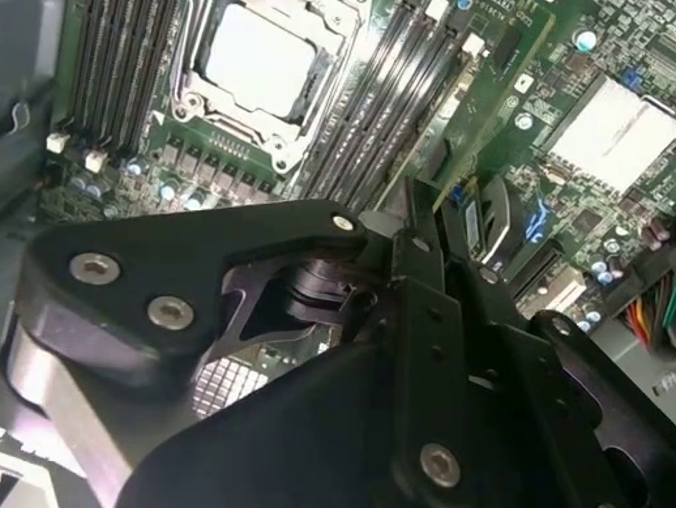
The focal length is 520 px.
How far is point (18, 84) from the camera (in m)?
0.24
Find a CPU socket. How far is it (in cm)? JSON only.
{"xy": [262, 58], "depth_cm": 23.5}
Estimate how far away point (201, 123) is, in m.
0.26
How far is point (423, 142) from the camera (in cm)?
25.6
